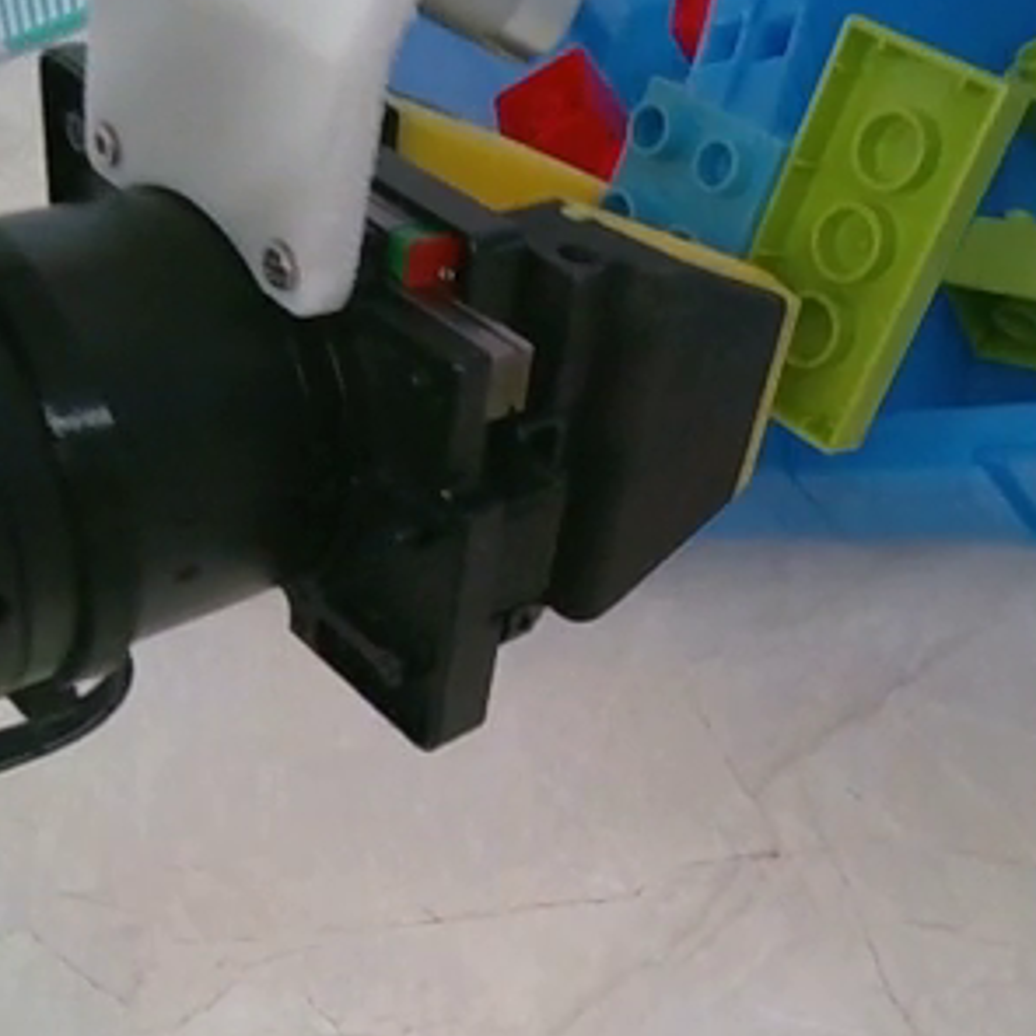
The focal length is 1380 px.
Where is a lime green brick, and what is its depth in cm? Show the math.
Location: (908, 134)
Endpoints: (778, 413), (940, 56)
Size in pixels = sqrt((940 - 778)**2 + (413 - 56)**2) = 392 px
Actual size ~ 6.3 cm
Depth = focal length * actual size / size in pixels = 1380 * 6.3 / 392 = 22.2 cm
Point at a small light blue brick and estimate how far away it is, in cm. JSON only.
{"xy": [698, 173], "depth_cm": 23.8}
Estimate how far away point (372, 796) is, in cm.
39.4
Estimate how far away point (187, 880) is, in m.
0.42
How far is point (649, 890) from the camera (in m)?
0.33
